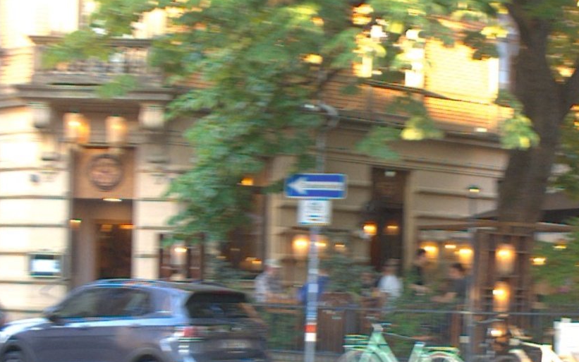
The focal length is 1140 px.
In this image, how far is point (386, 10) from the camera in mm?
10434

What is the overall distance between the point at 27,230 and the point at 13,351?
5311 millimetres

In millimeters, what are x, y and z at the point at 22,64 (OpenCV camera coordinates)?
(-4786, -1980, 20767)

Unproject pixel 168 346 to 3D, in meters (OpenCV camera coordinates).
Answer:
(-1.43, 1.88, 13.46)

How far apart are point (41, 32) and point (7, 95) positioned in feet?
4.23

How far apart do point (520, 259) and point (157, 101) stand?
7.04 meters

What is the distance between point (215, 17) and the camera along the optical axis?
11.8 metres

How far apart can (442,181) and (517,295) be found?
28.0 feet

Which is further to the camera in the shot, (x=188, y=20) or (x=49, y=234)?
(x=49, y=234)

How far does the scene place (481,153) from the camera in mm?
24800

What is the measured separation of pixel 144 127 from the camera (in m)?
20.5

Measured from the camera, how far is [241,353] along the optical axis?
13868mm

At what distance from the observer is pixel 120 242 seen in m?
26.8

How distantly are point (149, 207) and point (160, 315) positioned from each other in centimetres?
692

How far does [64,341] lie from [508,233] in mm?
7027

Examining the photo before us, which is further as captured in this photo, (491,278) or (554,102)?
(554,102)

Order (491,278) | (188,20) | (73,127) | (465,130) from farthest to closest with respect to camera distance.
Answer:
(465,130) > (73,127) > (491,278) > (188,20)

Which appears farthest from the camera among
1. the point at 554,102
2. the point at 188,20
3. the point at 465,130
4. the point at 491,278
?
the point at 465,130

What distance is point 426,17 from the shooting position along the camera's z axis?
10.2 metres

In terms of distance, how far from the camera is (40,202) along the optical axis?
20.4m

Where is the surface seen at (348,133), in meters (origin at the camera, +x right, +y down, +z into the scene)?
(1.18, -0.89, 22.73)

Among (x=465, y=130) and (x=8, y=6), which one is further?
(x=465, y=130)

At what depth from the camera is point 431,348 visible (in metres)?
15.1
